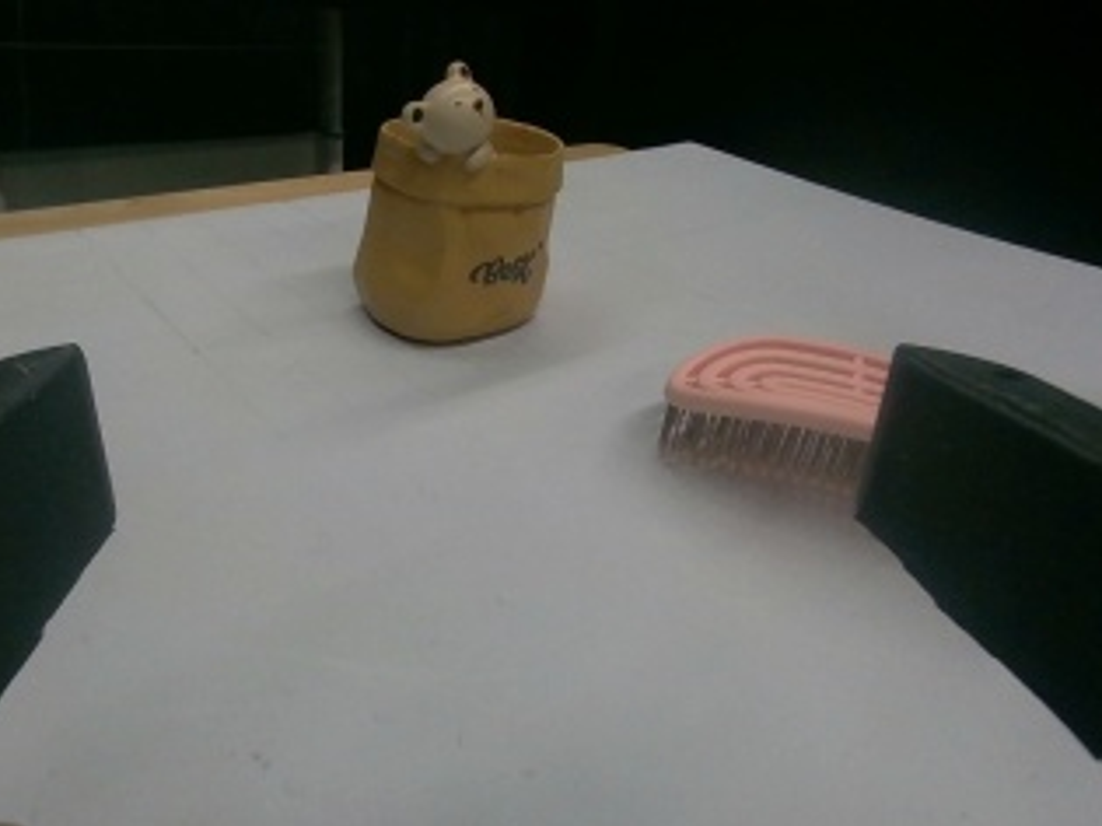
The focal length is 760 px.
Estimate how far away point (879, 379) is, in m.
0.250
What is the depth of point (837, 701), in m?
0.182
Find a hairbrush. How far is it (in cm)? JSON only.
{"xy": [774, 386], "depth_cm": 24.8}
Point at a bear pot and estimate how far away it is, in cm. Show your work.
Pixel: (460, 229)
Edge pixels: (437, 342), (482, 90)
Size in pixels = √((482 − 437)² + (342 − 90)²) = 256 px
Real size ≈ 9.7 cm
Distance = focal length × real size ÷ size in pixels = 760 × 9.7 ÷ 256 = 28.8 cm
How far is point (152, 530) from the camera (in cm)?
21.0
